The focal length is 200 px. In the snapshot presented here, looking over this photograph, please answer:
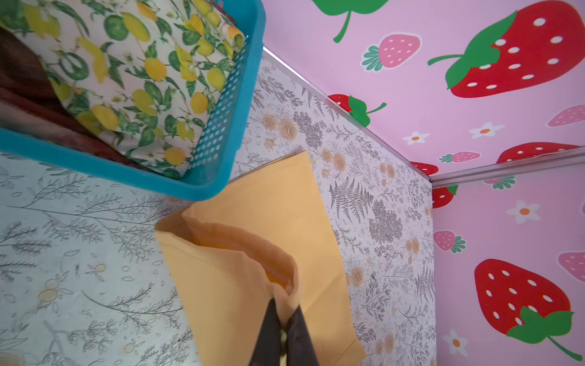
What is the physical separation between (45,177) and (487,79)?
67.7cm

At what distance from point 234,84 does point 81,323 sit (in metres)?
0.29

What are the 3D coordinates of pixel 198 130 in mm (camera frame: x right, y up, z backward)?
(-111, 72, -262)

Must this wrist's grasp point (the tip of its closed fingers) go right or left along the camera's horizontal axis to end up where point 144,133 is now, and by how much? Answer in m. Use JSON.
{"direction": "left", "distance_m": 0.141}

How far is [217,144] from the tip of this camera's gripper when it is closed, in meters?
0.18

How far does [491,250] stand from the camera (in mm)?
583

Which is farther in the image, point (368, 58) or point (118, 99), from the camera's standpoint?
point (368, 58)

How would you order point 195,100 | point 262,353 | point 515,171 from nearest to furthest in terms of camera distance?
point 262,353 → point 195,100 → point 515,171

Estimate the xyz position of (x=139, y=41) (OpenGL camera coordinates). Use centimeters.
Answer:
(-14.6, 14.2, -20.6)

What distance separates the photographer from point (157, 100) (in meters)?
0.22

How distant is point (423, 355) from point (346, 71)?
0.69 meters

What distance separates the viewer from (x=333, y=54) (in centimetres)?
38.2

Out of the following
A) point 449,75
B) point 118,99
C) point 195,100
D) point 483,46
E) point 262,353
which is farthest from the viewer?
point 449,75

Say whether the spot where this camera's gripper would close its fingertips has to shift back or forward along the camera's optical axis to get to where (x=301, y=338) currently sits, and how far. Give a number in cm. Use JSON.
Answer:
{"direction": "back", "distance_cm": 2.6}

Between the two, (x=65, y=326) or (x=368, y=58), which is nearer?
(x=65, y=326)

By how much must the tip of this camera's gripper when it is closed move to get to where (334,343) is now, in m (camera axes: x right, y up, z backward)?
(0.092, -0.213, -0.284)

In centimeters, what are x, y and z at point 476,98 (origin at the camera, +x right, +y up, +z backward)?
(40.0, 18.1, -42.6)

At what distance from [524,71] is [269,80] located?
0.45 metres

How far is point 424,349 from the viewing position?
0.55 m

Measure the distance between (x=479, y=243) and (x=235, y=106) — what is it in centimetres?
77.4

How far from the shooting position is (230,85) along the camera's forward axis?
0.837 ft

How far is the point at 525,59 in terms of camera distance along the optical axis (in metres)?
0.34

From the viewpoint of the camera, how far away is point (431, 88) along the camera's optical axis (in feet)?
1.38

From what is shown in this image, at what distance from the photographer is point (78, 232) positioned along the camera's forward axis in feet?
0.71

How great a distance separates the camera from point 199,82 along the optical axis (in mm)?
252

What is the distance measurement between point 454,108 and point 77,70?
62.7 cm

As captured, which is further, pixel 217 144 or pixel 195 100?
pixel 195 100
